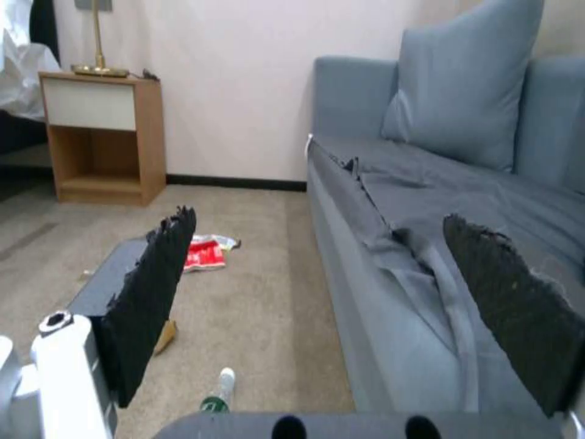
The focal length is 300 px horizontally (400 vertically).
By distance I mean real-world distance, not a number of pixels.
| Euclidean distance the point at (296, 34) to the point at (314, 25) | 0.11 m |
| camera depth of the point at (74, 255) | 1.04 m |
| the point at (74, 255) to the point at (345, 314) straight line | 0.98 m |
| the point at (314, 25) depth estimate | 1.60 m |
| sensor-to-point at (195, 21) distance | 1.57 m |
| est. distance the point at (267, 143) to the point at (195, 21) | 0.61 m |
